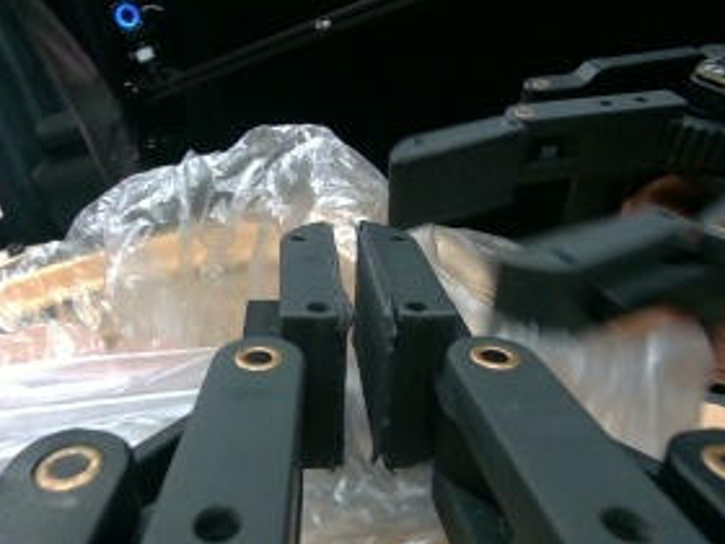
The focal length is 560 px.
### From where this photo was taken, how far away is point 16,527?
The camera is 4.8 centimetres from point 16,527.

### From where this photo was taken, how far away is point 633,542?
The camera is 5.3 centimetres from point 633,542.

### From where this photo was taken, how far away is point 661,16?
The camera is 85.6 centimetres from point 661,16.

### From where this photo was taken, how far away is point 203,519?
The camera is 5.1 centimetres from point 203,519.

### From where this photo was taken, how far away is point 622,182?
The camera is 17.6 centimetres from point 622,182.

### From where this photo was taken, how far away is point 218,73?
The camera is 125.3 centimetres from point 218,73.

